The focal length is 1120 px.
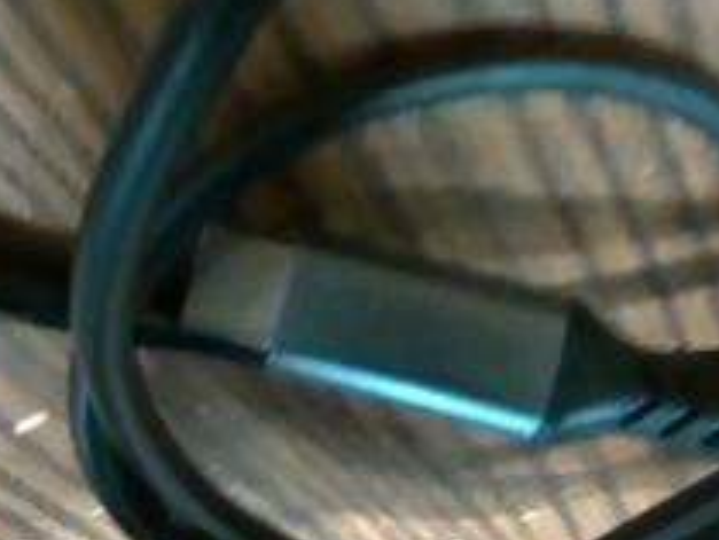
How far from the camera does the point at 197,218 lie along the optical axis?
0.08m

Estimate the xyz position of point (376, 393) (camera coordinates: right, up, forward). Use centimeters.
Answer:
(0.1, -0.9, 8.3)

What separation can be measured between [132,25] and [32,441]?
4.3 centimetres

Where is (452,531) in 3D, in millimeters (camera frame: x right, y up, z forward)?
(10, -29, 126)

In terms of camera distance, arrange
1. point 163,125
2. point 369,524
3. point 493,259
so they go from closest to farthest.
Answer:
point 163,125, point 493,259, point 369,524

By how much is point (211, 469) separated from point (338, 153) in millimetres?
39

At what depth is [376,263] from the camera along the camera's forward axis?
3.25 inches

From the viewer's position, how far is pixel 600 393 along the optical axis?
0.268ft

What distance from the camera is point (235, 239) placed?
0.08 meters

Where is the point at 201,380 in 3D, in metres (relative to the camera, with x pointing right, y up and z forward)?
(-0.014, -0.010, 0.097)

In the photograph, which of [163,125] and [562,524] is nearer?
[163,125]

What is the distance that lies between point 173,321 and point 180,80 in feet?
0.06

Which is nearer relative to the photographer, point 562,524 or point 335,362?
point 335,362

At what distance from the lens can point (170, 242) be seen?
0.259 feet

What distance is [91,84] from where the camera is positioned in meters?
0.07

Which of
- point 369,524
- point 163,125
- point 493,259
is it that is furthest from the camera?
point 369,524

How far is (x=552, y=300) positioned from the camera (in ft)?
0.27

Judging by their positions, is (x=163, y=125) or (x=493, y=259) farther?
(x=493, y=259)

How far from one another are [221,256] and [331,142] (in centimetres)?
1.2

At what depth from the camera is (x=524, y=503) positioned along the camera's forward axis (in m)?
0.12

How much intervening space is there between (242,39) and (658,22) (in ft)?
0.10

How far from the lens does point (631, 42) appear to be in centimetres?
8.2
